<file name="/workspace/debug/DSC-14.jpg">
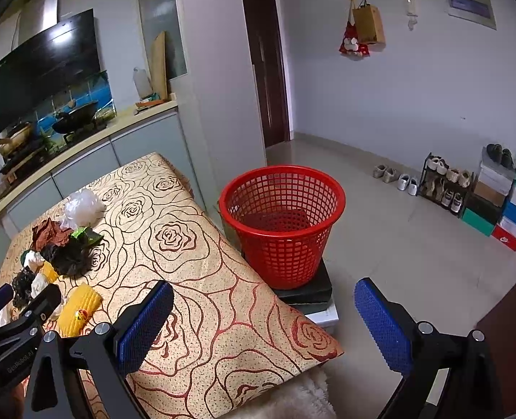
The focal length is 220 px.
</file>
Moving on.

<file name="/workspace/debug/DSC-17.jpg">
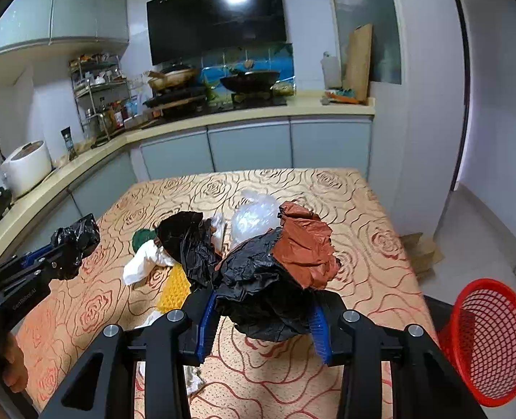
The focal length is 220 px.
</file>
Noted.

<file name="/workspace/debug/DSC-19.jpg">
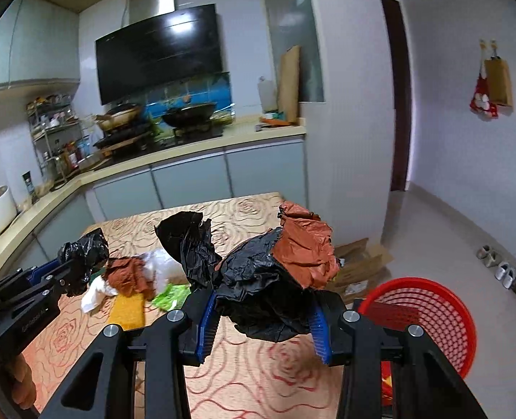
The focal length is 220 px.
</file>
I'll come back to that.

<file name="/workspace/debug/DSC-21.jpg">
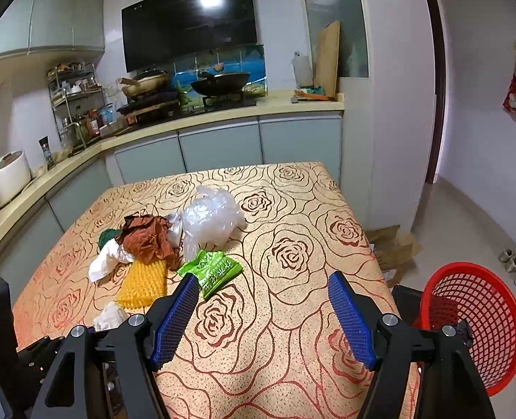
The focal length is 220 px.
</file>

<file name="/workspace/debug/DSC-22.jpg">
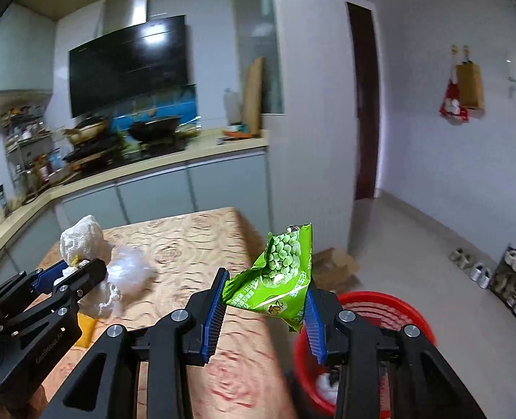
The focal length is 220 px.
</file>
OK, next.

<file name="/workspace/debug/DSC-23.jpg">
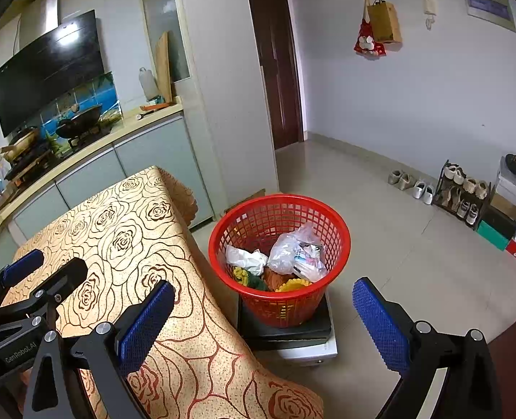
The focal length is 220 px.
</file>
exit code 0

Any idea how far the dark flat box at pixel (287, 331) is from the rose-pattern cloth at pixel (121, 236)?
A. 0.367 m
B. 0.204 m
A
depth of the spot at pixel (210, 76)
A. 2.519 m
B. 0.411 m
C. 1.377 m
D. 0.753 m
D
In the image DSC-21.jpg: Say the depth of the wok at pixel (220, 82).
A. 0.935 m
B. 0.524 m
A
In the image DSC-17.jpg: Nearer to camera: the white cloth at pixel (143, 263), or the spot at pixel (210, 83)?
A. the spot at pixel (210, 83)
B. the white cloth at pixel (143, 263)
B
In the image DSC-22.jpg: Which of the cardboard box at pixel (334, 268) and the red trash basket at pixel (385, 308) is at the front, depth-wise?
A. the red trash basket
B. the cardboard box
A
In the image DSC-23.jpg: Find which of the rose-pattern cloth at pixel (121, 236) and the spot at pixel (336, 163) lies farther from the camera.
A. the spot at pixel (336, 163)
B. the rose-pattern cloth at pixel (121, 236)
A
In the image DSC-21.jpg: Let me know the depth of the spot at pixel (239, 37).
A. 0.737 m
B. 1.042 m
B
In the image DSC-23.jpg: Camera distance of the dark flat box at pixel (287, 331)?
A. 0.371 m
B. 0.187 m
A
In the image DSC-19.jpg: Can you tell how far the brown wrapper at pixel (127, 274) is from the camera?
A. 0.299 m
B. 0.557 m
A
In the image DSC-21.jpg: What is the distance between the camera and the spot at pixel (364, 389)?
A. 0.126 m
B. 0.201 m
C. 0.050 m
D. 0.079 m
A
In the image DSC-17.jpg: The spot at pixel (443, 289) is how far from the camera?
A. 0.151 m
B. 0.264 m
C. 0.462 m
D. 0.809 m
D
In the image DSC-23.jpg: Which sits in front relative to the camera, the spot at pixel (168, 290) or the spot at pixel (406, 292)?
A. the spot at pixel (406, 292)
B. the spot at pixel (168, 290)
B
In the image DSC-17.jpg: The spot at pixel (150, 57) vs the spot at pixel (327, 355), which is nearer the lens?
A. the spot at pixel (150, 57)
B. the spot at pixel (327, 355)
B
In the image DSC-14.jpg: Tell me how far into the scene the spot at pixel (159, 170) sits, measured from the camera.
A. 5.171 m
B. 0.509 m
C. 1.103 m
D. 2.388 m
B
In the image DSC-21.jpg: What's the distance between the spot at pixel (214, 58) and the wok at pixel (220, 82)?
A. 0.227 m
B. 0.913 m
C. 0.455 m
C
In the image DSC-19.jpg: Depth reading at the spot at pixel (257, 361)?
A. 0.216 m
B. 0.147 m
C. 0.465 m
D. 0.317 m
A
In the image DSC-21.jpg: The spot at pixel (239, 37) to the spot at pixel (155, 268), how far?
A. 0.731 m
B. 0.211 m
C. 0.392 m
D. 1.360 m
D
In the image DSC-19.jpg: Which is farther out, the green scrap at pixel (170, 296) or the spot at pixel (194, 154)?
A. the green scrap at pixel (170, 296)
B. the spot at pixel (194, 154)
B
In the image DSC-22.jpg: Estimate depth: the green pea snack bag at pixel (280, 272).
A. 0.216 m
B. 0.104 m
B
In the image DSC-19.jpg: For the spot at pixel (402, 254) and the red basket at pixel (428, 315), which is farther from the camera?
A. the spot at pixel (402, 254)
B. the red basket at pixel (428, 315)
A
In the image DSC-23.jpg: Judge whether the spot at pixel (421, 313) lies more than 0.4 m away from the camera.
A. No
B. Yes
B
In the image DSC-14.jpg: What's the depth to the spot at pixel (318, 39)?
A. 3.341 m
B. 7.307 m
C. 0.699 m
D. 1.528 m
D
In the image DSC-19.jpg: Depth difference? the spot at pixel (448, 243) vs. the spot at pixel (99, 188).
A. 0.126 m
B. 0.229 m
B
